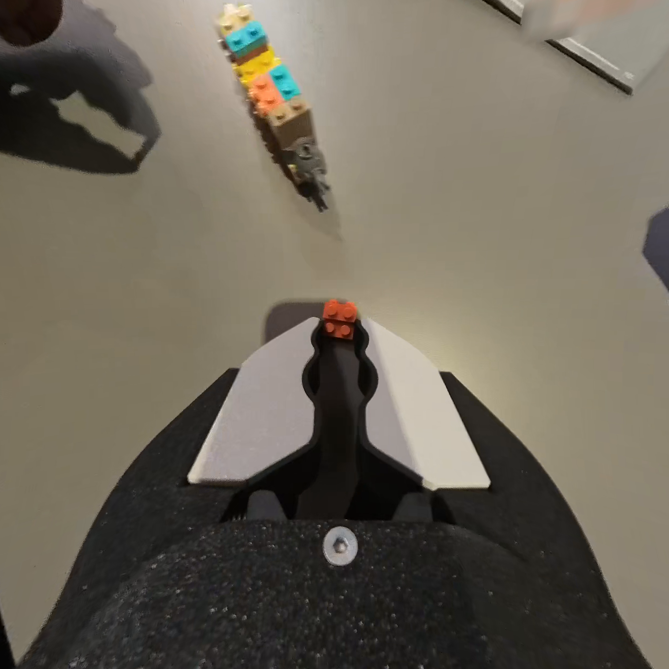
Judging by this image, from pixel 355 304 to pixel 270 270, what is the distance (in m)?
0.048

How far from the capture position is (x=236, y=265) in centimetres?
15.8

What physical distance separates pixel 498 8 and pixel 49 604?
38.5 centimetres

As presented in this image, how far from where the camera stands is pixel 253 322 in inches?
6.05

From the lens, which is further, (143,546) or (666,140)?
(666,140)

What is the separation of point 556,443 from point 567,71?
19.2 centimetres

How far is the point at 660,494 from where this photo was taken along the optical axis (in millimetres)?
129

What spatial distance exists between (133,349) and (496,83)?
0.238 meters

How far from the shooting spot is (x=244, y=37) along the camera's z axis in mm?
129

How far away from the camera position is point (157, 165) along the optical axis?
0.168m

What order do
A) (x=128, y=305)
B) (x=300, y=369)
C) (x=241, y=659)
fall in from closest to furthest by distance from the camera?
(x=241, y=659)
(x=300, y=369)
(x=128, y=305)

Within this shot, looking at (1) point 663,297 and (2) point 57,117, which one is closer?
(1) point 663,297

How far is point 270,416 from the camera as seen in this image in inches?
3.08

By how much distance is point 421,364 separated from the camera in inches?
3.88

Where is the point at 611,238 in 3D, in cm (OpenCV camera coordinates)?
(13.7, -4.7, 14.4)

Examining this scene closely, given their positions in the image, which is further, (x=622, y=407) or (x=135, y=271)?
(x=135, y=271)

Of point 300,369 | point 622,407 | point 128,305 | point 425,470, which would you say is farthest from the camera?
point 128,305

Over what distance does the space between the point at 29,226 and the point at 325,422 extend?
0.648 feet

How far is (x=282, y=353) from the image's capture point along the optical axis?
103 mm

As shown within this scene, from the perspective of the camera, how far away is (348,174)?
0.159 metres

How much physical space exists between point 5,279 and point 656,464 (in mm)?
342

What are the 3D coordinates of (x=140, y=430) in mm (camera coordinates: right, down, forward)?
(-99, 49, 151)

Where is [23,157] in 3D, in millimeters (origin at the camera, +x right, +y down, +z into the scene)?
(-179, -101, 175)
